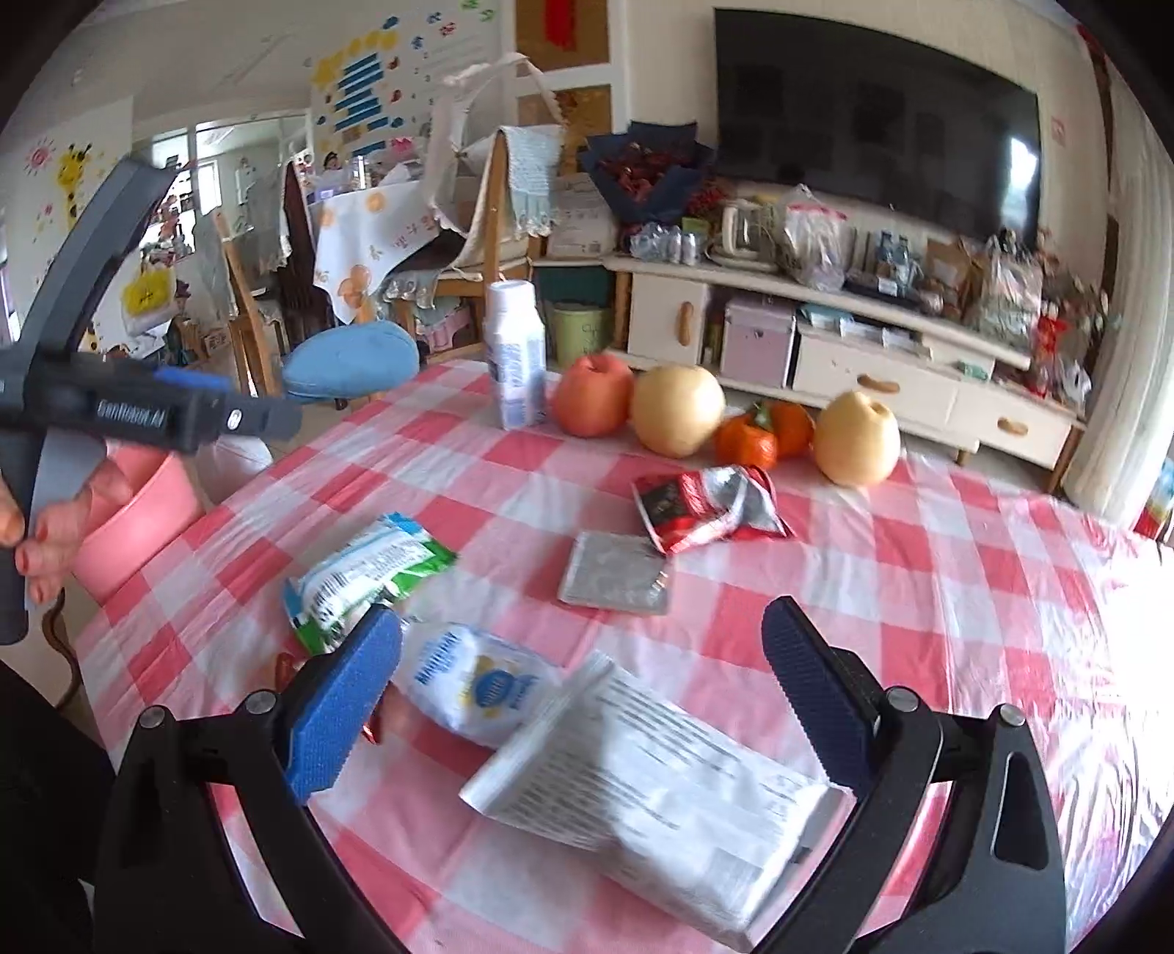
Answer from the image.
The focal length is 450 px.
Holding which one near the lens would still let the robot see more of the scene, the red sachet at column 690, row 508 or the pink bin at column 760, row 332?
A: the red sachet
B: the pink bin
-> A
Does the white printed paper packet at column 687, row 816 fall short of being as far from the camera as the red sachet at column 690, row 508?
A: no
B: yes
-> B
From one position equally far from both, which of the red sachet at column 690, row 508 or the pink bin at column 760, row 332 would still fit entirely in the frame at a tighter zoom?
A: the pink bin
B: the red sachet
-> B
